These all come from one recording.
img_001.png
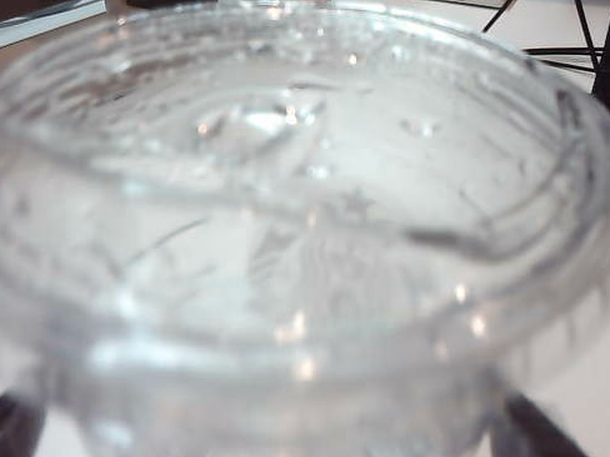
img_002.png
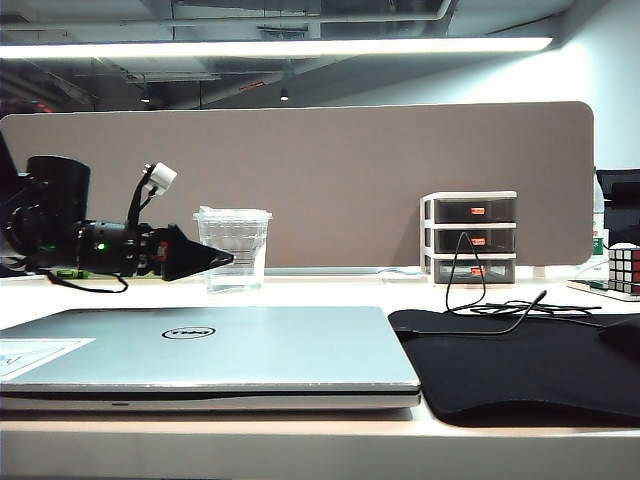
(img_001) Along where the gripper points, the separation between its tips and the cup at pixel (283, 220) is 15.8 cm.
